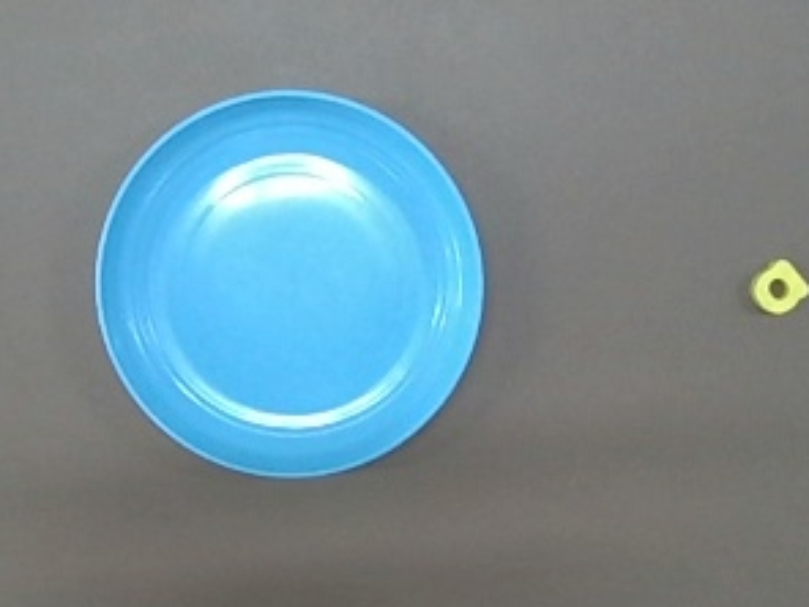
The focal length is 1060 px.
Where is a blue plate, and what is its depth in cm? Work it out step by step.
Location: (291, 280)
Edges: (288, 91), (288, 477)
Apparent size = 477 - 91 = 386 px
Real size: about 19.7 cm
Depth = focal length * real size / apparent size = 1060 * 19.7 / 386 = 54.1 cm
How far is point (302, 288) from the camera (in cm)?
55.9
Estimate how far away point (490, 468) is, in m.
0.574
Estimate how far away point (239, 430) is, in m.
0.562
